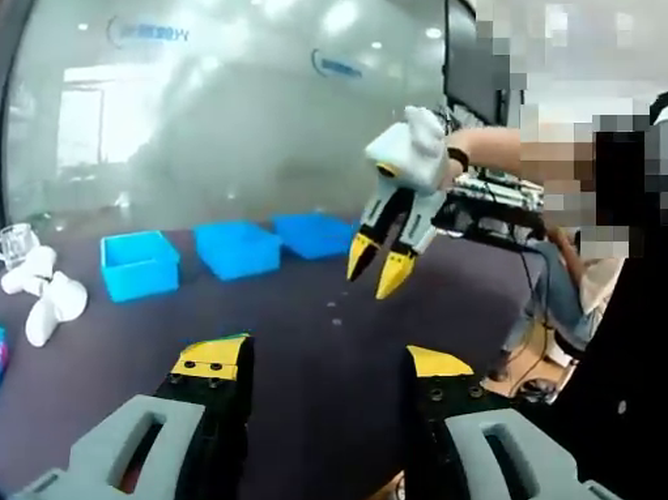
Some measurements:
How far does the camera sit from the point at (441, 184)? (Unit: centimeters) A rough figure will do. 29 cm.
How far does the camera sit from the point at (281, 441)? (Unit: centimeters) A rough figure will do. 17 cm.
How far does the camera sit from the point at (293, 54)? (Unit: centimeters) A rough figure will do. 68 cm.
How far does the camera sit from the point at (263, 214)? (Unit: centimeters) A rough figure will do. 81 cm.
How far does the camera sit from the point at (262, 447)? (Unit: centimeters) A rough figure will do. 16 cm.
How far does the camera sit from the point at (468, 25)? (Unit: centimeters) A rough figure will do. 65 cm.
